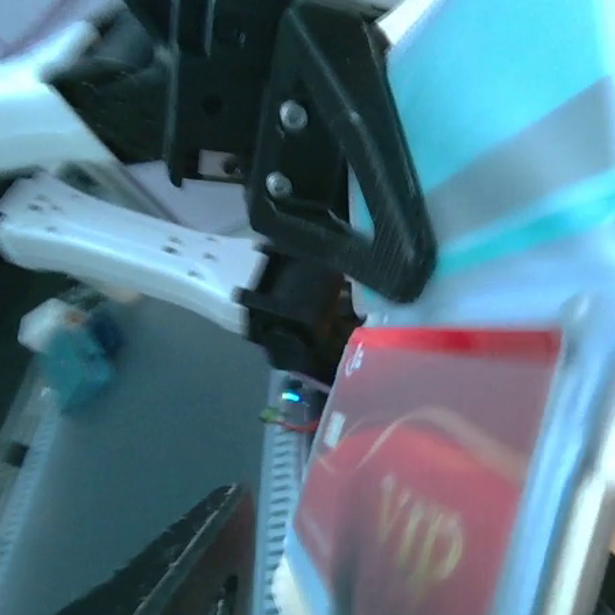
### In a straight line, how far is the dark red VIP card near <404, 524> from the fingertips?
About 0.012 metres.

